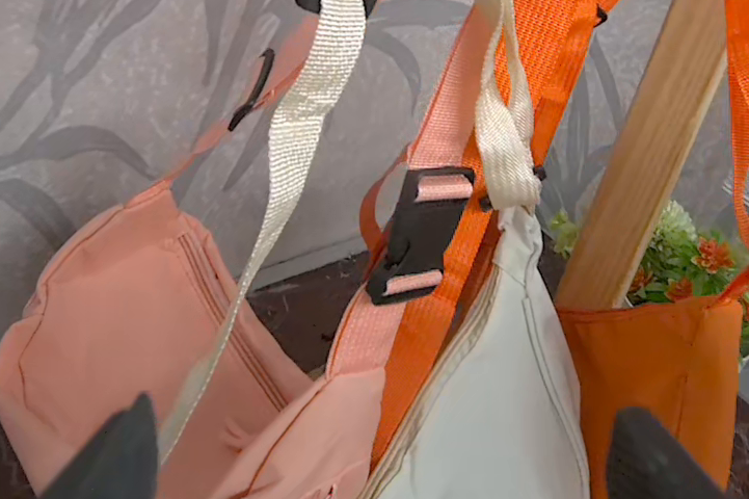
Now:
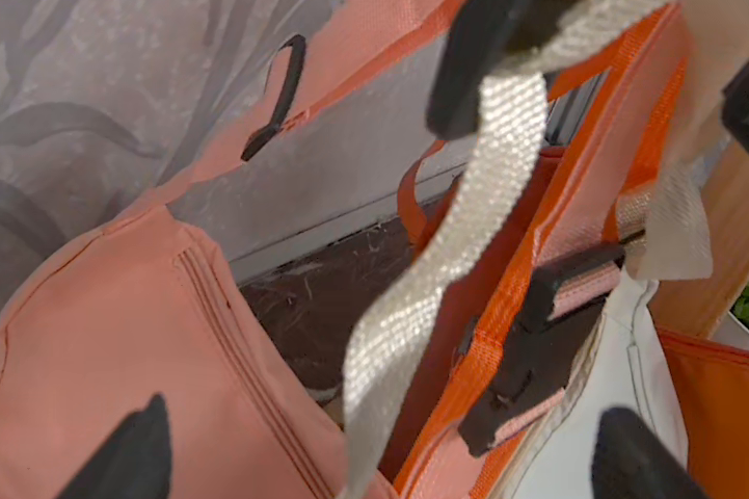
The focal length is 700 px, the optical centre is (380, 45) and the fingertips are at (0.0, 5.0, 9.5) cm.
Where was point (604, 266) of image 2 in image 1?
[458, 176]
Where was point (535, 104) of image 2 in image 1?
[355, 12]
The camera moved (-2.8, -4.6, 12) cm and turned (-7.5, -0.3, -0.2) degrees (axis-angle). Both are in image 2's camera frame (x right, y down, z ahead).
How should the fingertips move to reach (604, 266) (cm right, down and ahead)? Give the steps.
Match in image 1: (458, 176)
Lens distortion: small
With the camera's turn undone = (458, 176) rotated by (7.5, 0.3, 0.2) degrees = (460, 83)
Shift in y = 83 - 266 = -183 px
Pixels from centre = 83 - 45 = 38 px
Depth = (focal length * move down - pixels from centre * move ahead) / shift = (700 * (-4.6) - 38 * 12) / (-183) = (-3220 - 456) / (-183) = -3676 / (-183) = 20.1 cm
Right of the camera ≈ 6.4 cm
Down from the camera ≈ 5.9 cm
Offset = (right, down, depth) - fingertips = (6.4, 5.9, 20.1) - (0.0, 5.0, 9.5) = (6.4, 0.9, 10.6) cm
Would the fingertips close on that exact spot? no
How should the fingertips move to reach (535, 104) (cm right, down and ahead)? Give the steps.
Match in image 1: (355, 12)
Lens distortion: small
With the camera's turn undone = (355, 12) rotated by (7.5, 0.3, 0.2) degrees = (359, -81)
Shift in y = -81 - 104 = -185 px
Pixels from centre = -81 - 45 = -126 px
Depth = (focal length * move down - pixels from centre * move ahead) / shift = (700 * (-4.6) - (-126) * 12) / (-185) = (-3220 - (-1512)) / (-185) = -1708 / (-185) = 9.2 cm
Right of the camera = (x - centre x) * depth / focal length = (535 - 380) * 9.2 / 700 = 2.0 cm
Down from the camera = (y - centre y) * depth / focal length = (104 - 45) * 9.2 / 700 = 0.8 cm
Offset = (right, down, depth) - fingertips = (2.0, 0.8, 9.2) - (0.0, 5.0, 9.5) = (2.0, -4.2, -0.3) cm
Would the fingertips close on that exact spot? no
